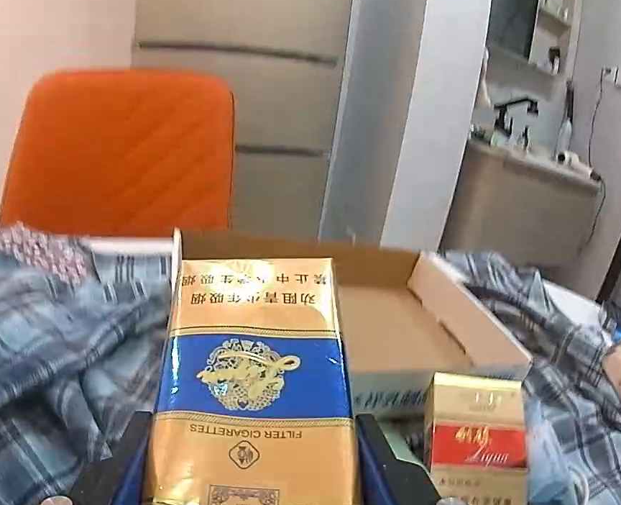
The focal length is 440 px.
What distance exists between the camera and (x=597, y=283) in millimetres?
1768

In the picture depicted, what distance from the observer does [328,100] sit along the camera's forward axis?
107.3cm

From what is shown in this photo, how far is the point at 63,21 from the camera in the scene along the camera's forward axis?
115.6 cm

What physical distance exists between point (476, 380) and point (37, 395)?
0.24 meters

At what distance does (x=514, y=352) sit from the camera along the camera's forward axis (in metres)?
0.30

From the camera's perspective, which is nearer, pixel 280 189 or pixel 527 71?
pixel 280 189

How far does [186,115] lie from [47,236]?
0.31 metres

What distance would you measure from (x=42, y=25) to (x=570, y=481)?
164.5 cm

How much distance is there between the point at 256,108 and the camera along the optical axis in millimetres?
1025

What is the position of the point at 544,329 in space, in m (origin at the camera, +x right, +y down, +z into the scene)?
(0.221, 0.064, 0.368)

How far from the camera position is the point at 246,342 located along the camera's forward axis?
11.6 centimetres

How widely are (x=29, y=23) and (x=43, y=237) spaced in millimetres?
1271

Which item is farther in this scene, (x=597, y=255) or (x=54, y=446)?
(x=597, y=255)

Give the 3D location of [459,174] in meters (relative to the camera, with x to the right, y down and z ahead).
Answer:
(0.529, -0.282, 1.488)

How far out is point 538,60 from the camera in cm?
174.8

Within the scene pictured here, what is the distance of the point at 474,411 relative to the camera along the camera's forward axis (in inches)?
8.49

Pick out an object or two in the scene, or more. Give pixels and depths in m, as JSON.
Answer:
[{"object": "gold-and-blue cigarette pack", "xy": [251, 396], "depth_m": 0.104}]

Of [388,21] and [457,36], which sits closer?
[457,36]
